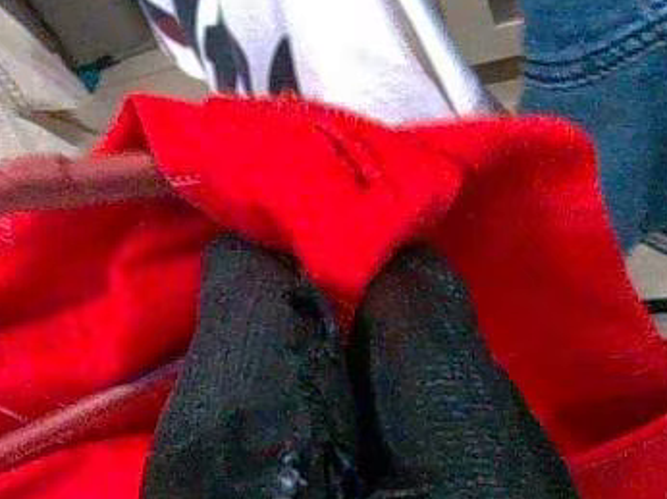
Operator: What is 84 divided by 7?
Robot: It's 12.
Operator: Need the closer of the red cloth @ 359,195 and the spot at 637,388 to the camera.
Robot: Of the two, the red cloth @ 359,195 and the spot at 637,388, the one nearest the camera is the red cloth @ 359,195.
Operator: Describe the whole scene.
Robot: Two dark, textured gripper fingers reach in from the bottom and touch a bright red piece of fabric that has a dark slit near its upper fold. Behind it are a white fabric with dark patterned shapes and a blue denim-like fabric with stitching on the right. Reddish rod-like shapes come in from the left, and the image is somewhat blurry and grainy.
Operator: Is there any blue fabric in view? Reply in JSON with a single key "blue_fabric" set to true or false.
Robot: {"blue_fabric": true}
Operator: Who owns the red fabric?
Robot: Can't tell from the photo.
